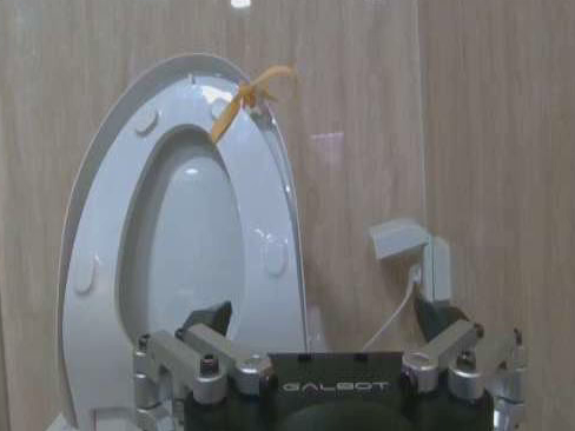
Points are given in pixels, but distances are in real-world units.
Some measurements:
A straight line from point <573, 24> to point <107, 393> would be 74.6 cm long.
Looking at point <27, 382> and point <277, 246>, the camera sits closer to point <277, 246>.
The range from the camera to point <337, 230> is 97.3 cm.
